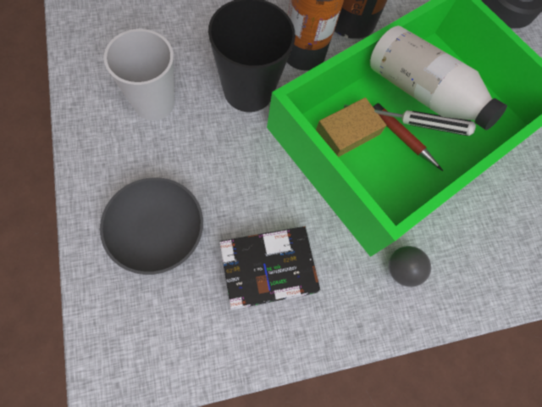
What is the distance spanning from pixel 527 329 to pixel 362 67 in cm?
107.2

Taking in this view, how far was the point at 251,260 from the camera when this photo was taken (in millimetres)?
421

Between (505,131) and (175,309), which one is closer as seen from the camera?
(175,309)

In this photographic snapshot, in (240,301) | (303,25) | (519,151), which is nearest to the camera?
(240,301)

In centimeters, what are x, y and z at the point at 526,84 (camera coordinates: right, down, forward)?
(31.9, -14.9, 50.6)

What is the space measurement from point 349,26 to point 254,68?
0.202 meters

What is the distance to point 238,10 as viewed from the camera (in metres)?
0.445

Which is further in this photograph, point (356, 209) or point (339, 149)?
point (339, 149)

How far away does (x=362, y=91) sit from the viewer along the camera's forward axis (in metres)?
0.532

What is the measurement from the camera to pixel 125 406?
39.0 cm

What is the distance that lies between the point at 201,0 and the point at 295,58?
16.6 centimetres

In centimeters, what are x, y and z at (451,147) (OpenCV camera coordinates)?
(23.0, -7.2, 51.6)

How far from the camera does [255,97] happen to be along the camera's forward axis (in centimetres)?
47.3

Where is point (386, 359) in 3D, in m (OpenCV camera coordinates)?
(0.320, 0.432, 1.121)

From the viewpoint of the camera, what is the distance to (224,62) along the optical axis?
0.415 meters

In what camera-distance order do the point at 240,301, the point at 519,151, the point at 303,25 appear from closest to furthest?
the point at 240,301, the point at 303,25, the point at 519,151

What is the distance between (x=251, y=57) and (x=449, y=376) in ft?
3.415

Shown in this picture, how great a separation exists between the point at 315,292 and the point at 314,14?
11.99 inches

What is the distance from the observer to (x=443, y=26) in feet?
1.835

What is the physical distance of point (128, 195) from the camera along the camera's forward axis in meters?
0.438

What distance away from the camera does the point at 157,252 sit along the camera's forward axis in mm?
437

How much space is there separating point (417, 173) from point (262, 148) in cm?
19.4

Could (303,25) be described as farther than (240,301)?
Yes
